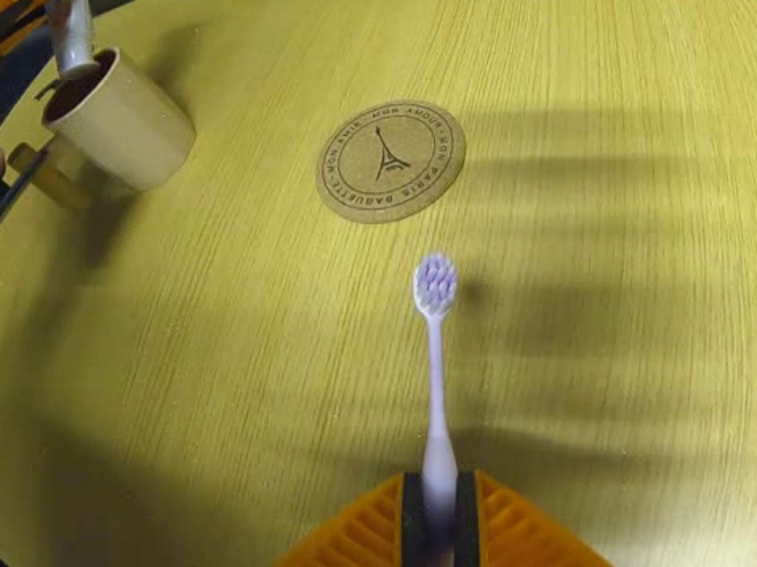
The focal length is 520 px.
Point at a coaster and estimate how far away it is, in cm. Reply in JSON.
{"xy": [391, 160], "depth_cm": 30.1}
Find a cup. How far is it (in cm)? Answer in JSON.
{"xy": [114, 112], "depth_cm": 29.7}
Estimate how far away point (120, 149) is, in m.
0.320
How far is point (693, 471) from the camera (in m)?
0.182
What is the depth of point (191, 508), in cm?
23.6
